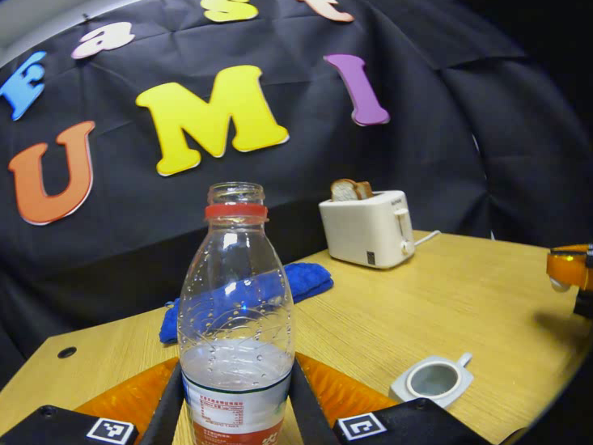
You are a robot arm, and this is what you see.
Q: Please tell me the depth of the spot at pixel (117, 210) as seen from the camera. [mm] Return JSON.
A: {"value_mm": 495}
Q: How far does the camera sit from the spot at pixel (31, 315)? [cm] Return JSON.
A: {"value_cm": 37.5}
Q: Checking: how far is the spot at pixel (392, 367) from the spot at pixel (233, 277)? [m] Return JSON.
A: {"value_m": 0.262}
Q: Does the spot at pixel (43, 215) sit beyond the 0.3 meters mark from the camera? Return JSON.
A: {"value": true}
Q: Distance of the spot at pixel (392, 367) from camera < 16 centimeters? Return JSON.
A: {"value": false}
